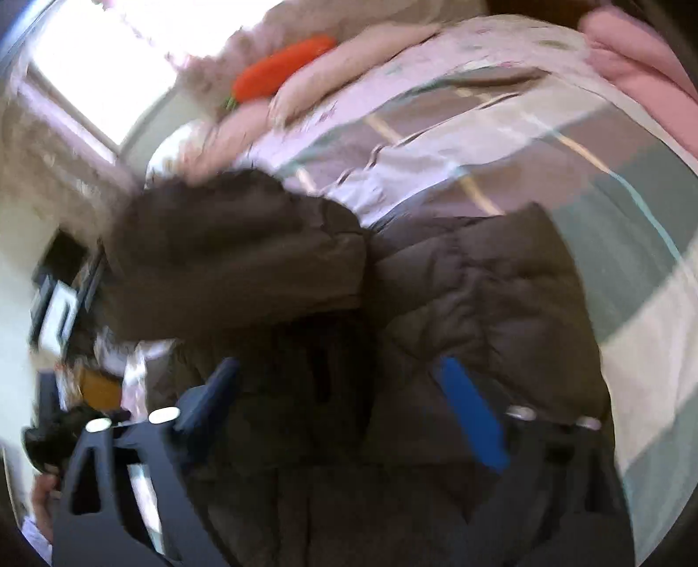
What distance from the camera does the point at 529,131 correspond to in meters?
0.31

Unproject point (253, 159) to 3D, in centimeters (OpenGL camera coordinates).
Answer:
(-30.8, 40.5, -77.2)

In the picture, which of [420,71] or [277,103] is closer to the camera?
[420,71]

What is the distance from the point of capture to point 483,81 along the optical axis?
0.41 metres

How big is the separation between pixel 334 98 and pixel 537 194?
28.14 inches

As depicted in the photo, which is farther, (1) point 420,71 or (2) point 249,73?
(2) point 249,73

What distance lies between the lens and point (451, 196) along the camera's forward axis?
333 millimetres

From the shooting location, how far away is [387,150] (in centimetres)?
45.1

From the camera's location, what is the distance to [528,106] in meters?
0.33

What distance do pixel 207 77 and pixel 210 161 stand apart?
0.48 metres

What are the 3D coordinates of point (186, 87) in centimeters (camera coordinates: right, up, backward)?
(-76.0, 92.7, -83.7)

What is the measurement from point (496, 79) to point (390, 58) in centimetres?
49.8

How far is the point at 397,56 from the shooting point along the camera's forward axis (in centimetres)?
68.6

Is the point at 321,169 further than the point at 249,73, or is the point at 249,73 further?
the point at 249,73

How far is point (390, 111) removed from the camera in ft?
1.69

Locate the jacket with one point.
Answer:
(480, 284)

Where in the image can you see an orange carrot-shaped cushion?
[283,69]

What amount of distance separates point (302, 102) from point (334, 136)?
0.30 meters

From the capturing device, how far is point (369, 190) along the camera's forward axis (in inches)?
16.54
